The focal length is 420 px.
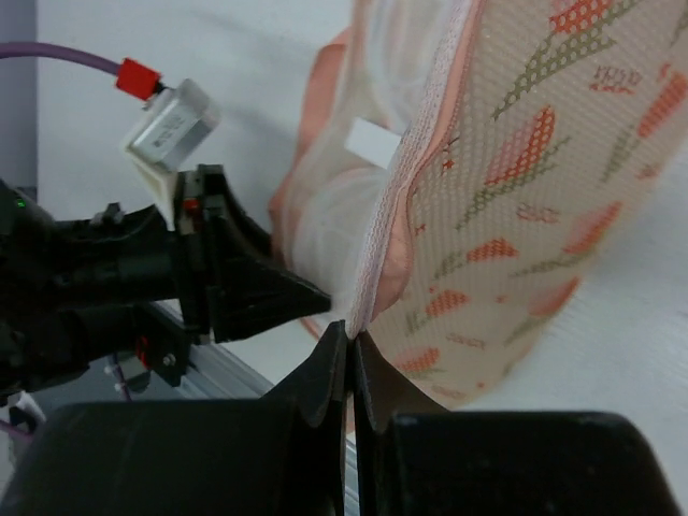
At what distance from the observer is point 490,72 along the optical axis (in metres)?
0.14

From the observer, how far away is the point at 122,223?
0.853 ft

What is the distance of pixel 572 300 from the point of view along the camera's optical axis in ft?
0.81

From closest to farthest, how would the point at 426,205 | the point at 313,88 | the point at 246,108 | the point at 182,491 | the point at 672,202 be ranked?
1. the point at 182,491
2. the point at 426,205
3. the point at 672,202
4. the point at 313,88
5. the point at 246,108

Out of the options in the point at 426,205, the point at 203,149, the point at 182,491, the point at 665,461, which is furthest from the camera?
the point at 203,149

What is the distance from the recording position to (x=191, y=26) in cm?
36.8

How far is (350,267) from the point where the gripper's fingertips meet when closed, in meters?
0.16

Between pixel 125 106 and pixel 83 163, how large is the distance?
11.6cm

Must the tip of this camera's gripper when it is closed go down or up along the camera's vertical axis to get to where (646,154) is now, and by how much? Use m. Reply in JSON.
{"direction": "up", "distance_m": 0.071}

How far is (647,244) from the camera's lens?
0.733ft

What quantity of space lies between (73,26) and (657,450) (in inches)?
25.49

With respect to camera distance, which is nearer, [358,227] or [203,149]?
[358,227]

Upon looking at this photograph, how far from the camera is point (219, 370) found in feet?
1.44

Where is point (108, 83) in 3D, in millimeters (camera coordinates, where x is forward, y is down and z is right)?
(448, -195, -262)

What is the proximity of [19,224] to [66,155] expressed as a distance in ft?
1.29

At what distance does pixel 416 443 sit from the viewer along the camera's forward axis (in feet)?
0.11

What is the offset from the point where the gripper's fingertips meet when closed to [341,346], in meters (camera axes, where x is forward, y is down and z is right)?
(-0.039, 0.003, -0.002)

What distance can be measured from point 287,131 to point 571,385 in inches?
10.64

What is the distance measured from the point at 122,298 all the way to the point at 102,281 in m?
0.02

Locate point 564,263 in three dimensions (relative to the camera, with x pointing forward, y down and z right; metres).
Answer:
(0.224, 0.000, 0.113)

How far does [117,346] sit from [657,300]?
491 mm

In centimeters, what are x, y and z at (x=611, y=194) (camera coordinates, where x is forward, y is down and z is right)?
(20.4, -3.5, 12.6)

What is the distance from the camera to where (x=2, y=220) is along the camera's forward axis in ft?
0.64

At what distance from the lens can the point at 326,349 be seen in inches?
4.24

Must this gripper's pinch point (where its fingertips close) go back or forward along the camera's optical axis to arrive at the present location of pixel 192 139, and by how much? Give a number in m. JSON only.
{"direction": "forward", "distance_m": 0.070}

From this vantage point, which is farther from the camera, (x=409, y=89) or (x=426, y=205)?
(x=409, y=89)

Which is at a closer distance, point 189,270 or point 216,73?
point 189,270
